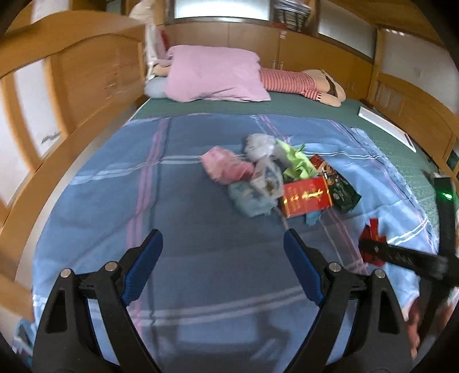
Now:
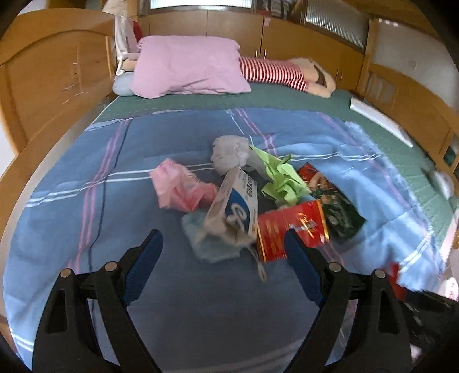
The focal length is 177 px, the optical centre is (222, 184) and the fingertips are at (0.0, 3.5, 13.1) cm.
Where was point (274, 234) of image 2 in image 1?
[294, 197]
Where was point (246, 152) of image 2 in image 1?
[272, 145]
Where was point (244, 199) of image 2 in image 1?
[274, 172]
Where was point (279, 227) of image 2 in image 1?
[297, 192]
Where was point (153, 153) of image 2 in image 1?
[197, 144]
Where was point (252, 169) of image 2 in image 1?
[276, 158]
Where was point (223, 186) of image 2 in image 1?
[258, 165]
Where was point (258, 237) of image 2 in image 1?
[284, 198]
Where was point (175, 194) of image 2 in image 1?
[223, 170]
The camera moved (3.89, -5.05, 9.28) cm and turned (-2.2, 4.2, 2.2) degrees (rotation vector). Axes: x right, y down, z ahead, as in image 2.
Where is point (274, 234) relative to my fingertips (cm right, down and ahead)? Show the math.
Match in image 1: (294, 197)
Lens distortion: small
Corrected for the turn = (294, 197) rotated by (2.2, -4.2, -2.2) degrees = (279, 187)
Parallax in y = 187 − 234 = -47 px
Pixels from centre = 187 − 184 = 3 px
Depth = (focal length × move down − pixels from centre × move ahead) ÷ parallax = (177 × (-5.05) − 3 × 9.28) ÷ (-47) = (-893.85 − 27.84) ÷ (-47) = -921.69 ÷ (-47) = 19.6 cm
Right of the camera ≈ 6.1 cm
Down from the camera ≈ 5.9 cm
Offset = (right, down, depth) − fingertips = (6.1, 5.9, 19.6) − (0.0, 3.5, 13.1) = (6.1, 2.4, 6.5) cm
Would the fingertips close on that exact spot? no
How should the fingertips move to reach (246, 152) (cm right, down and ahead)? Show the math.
Match in image 1: (272, 145)
Lens distortion: too large to triangulate
Estimated depth ≈ 26.4 cm
Right of the camera = (x − centre x) × depth ÷ focal length = (246 − 222) × 26.4 ÷ 177 = 3.6 cm
Down from the camera = (y − centre y) × depth ÷ focal length = (152 − 184) × 26.4 ÷ 177 = -4.8 cm
Offset = (right, down, depth) − fingertips = (3.6, -4.8, 26.4) − (0.0, 3.5, 13.1) = (3.6, -8.3, 13.3) cm
Would the fingertips close on that exact spot? no
